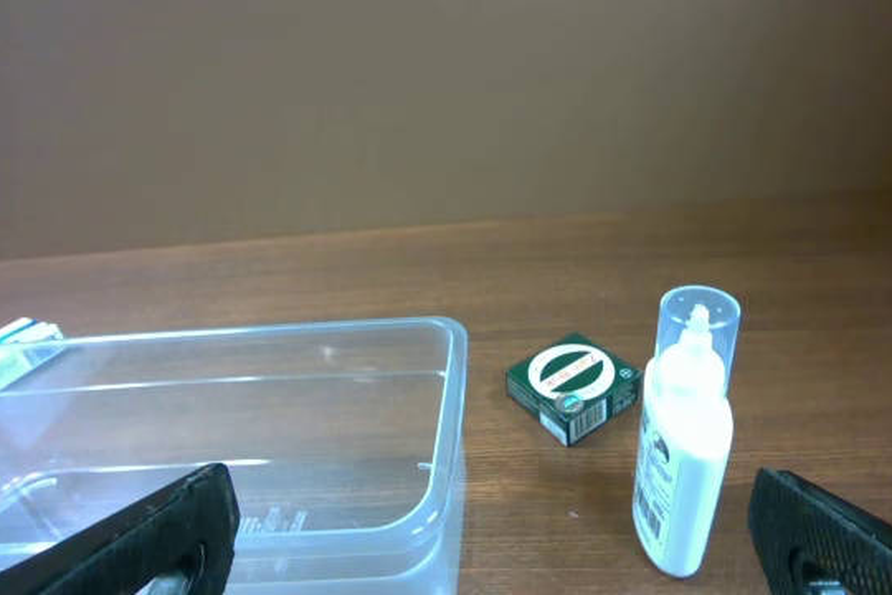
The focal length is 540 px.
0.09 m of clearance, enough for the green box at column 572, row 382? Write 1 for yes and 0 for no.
1
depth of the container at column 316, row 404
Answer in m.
about 0.382 m
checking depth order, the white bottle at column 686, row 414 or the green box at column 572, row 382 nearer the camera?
the white bottle
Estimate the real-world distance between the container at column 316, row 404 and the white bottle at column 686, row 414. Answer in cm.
about 26.9 cm
